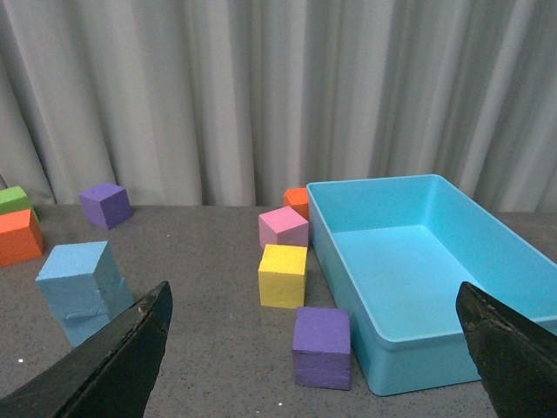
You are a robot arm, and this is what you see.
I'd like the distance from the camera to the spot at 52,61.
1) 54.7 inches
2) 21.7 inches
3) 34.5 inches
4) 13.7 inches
2) 21.7 inches
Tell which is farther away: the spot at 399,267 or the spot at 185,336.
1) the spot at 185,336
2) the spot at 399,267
2) the spot at 399,267
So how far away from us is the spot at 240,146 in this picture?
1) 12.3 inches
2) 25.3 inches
2) 25.3 inches
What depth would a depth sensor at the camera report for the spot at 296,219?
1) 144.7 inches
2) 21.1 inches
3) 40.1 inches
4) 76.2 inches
2) 21.1 inches
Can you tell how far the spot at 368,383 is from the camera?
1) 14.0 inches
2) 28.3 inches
1) 14.0 inches
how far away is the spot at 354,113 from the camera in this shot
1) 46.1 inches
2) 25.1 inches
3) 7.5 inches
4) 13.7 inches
2) 25.1 inches
